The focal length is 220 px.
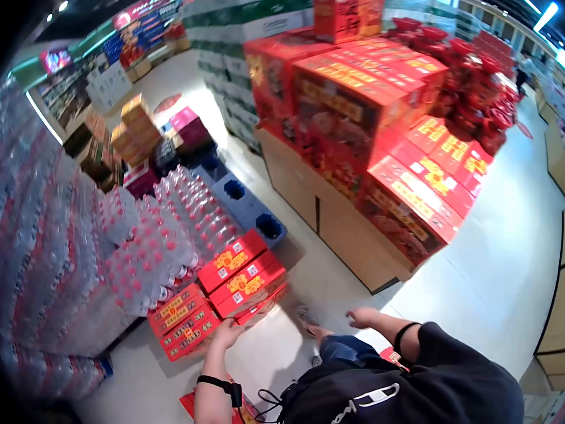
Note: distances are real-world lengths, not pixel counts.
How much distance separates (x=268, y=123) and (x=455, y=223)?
107.4 centimetres

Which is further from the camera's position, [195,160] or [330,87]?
[195,160]

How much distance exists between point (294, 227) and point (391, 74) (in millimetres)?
1334

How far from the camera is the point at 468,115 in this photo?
761 millimetres

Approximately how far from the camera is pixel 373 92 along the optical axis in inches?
19.49

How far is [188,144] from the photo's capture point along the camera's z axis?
1.867m

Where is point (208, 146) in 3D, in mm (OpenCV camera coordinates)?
(-719, -635, 1964)

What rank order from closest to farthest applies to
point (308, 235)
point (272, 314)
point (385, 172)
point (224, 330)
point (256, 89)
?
point (224, 330), point (385, 172), point (256, 89), point (272, 314), point (308, 235)

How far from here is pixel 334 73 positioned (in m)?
0.565

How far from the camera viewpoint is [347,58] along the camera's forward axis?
630 millimetres

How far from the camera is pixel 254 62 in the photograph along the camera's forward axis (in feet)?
2.760

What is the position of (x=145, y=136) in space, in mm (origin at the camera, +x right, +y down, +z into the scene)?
(-1301, -714, 1669)

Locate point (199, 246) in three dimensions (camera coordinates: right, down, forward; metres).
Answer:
(-0.484, 0.198, 1.197)

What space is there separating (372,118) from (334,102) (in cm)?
14.4

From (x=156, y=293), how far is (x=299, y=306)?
2.860ft

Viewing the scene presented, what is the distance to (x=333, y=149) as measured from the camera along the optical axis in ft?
2.639

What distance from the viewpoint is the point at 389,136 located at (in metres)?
0.736

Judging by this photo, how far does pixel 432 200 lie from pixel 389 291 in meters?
0.926

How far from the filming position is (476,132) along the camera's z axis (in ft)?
2.569

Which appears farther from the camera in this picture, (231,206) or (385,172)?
(231,206)

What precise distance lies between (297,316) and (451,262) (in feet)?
4.369

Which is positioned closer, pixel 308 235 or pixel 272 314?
pixel 272 314

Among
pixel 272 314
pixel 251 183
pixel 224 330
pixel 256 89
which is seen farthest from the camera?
pixel 251 183
